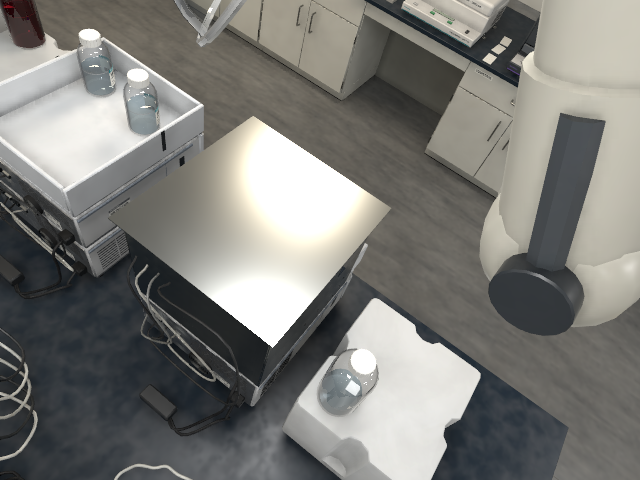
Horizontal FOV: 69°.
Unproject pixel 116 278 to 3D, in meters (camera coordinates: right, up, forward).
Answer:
(-0.613, -0.116, 1.412)

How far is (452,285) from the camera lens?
2.65 metres

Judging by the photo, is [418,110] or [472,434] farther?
[418,110]

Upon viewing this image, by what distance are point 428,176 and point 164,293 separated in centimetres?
236.2

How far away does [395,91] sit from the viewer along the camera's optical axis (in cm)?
357.9

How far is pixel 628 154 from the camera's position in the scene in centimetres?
21.8

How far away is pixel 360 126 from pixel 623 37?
315.5cm

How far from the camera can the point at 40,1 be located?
3.33m

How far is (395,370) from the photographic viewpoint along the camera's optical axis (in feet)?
3.79

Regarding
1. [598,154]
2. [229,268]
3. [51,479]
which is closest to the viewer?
[598,154]

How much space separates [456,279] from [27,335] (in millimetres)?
2112

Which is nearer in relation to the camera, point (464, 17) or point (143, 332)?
point (143, 332)

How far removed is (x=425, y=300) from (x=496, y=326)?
0.41 metres

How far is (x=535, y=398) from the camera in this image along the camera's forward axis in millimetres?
2354

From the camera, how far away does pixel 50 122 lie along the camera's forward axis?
127.7 cm

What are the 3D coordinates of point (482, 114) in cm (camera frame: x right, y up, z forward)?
(95.1, 73.5, 274.2)

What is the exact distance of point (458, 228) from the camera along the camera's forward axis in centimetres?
290.5

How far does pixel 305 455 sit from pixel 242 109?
7.936 ft

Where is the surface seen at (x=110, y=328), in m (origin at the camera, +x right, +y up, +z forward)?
(-0.592, -0.250, 1.323)

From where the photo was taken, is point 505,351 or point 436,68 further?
point 436,68

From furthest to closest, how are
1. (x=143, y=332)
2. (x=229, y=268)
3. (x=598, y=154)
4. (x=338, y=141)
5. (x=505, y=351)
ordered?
(x=338, y=141), (x=505, y=351), (x=143, y=332), (x=229, y=268), (x=598, y=154)

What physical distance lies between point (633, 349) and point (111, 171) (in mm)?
2844

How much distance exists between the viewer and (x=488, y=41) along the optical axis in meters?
2.68
